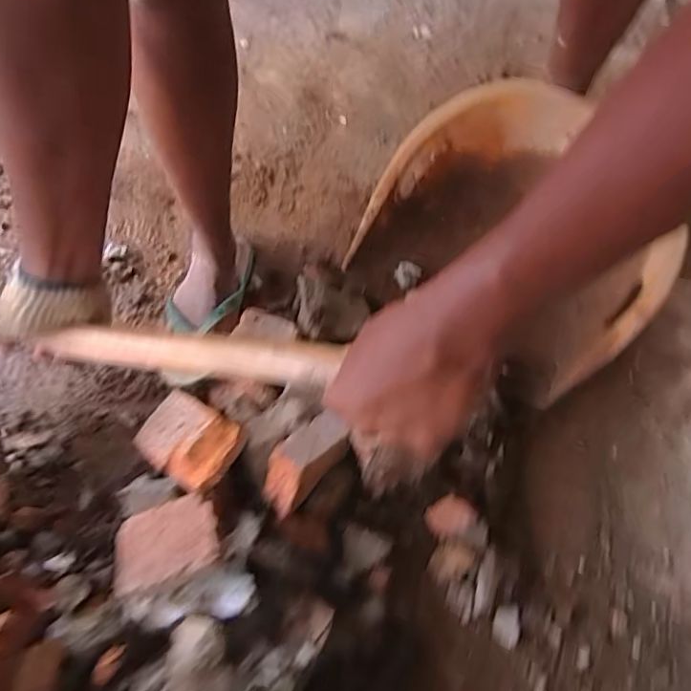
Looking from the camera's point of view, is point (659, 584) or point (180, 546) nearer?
point (180, 546)

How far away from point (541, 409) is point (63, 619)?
2.217 ft

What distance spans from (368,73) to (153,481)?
0.840 meters

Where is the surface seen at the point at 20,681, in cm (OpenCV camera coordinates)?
(-34.2, 35.4, 55.5)

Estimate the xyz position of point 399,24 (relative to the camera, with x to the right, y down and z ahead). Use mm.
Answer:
(110, -650, 1082)

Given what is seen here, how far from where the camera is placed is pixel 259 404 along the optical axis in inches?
26.86

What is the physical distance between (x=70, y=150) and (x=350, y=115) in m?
0.705

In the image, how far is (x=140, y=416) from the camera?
0.771 metres

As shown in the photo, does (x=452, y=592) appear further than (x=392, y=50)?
No

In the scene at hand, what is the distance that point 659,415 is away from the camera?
76.8 cm

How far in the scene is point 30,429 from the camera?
2.524 feet

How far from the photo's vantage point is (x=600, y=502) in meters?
0.727

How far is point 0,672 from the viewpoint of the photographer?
55.2 cm

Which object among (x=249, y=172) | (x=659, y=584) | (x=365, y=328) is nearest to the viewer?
(x=365, y=328)

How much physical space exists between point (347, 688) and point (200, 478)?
0.294m

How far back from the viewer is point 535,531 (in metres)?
0.710

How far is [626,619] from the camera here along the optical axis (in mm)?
659

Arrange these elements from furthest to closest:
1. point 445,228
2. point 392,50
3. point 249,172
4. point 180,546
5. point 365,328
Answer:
1. point 392,50
2. point 249,172
3. point 445,228
4. point 180,546
5. point 365,328

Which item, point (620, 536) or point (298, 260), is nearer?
point (620, 536)

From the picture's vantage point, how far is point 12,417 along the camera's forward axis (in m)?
0.774

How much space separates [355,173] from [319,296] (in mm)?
287

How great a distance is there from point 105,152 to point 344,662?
0.591m

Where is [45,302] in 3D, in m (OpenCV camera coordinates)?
(-0.274, -0.039, 0.485)
